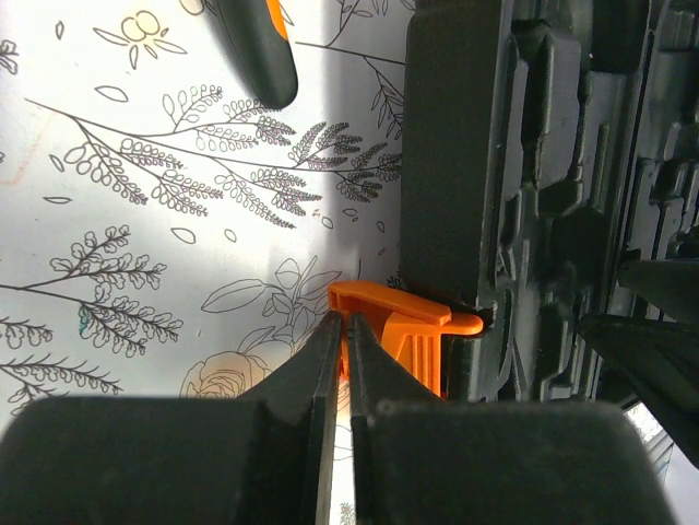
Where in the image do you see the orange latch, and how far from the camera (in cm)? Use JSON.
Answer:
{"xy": [410, 329], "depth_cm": 12.4}

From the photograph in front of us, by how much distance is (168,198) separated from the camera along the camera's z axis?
109 mm

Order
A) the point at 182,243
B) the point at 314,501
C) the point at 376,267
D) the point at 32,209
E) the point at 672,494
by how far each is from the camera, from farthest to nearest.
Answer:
the point at 672,494, the point at 376,267, the point at 182,243, the point at 32,209, the point at 314,501

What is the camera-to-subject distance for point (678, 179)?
245mm

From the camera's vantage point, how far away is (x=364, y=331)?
0.122 metres

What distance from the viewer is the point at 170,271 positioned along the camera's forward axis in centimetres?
11.2

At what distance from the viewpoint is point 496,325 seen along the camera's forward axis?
0.456 feet

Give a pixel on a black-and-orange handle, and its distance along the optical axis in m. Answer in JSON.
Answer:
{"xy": [257, 45], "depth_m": 0.103}

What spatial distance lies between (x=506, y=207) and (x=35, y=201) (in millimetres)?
120

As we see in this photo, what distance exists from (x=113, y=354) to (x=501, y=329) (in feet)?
0.387

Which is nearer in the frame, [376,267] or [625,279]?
[376,267]

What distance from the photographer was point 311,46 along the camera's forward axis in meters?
0.126

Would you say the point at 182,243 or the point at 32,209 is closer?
the point at 32,209

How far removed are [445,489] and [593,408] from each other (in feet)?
0.047

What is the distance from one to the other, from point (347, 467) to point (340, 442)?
1.5 cm

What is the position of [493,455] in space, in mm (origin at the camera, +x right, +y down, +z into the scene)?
(10, 14, 31)

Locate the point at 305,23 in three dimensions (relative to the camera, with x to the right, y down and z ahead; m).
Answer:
(-0.014, -0.072, 0.124)

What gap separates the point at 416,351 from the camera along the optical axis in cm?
12.7

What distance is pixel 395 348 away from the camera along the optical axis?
0.127 m
